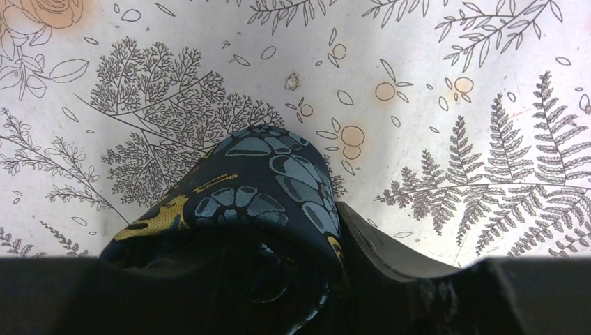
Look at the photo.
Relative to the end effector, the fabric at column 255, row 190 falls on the left.
